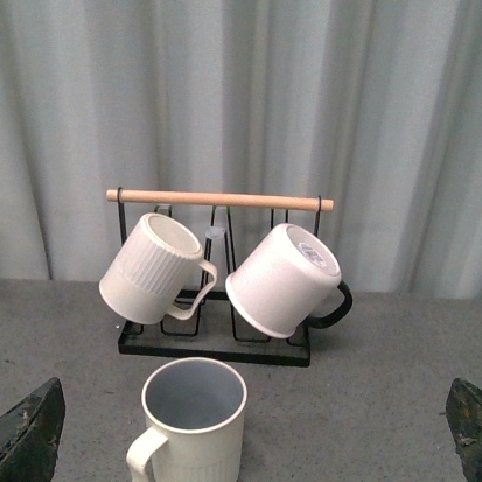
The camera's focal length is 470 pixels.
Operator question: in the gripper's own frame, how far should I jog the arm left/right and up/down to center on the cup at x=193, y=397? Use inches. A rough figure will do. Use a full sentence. The alignment correction needed for the cup at x=193, y=397 in the end effector's frame is 1in to the left and 9in down.
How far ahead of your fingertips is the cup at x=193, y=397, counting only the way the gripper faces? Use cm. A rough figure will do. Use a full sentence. In the gripper's forward direction, the gap from the tips to the cup at x=193, y=397 measures 24cm.
